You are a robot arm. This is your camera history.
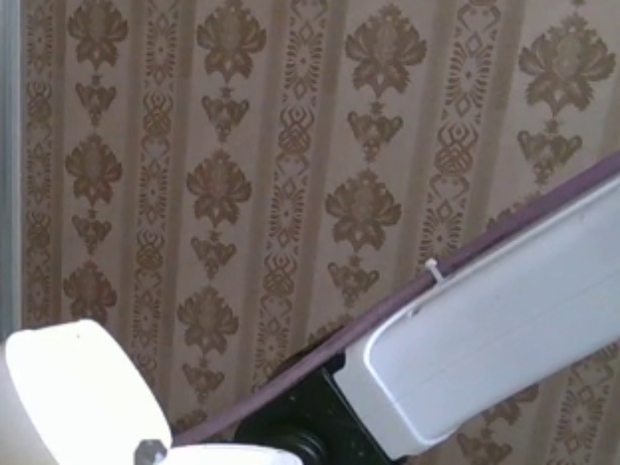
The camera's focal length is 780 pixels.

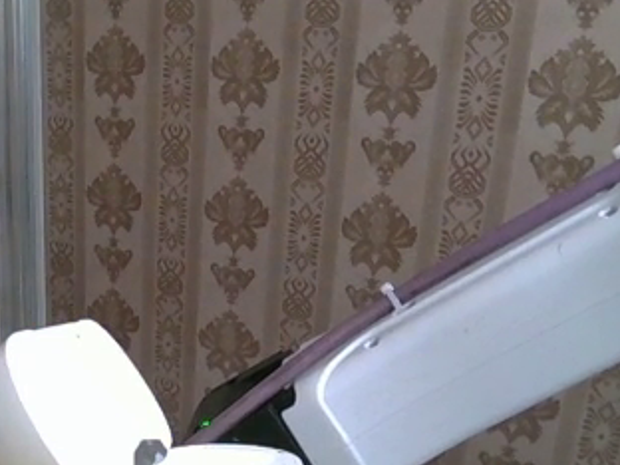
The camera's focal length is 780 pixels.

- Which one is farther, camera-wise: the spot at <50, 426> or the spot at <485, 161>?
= spot at <485, 161>
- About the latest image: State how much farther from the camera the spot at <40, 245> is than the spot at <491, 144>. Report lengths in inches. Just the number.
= 6.3
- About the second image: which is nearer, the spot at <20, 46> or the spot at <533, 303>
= spot at <533, 303>
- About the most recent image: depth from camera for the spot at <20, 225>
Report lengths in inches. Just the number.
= 32.6
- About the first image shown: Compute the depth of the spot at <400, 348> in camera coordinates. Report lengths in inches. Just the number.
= 13.1
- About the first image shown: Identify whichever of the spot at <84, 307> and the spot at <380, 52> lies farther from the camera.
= spot at <84, 307>
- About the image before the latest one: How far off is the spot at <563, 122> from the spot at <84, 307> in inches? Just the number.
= 19.8
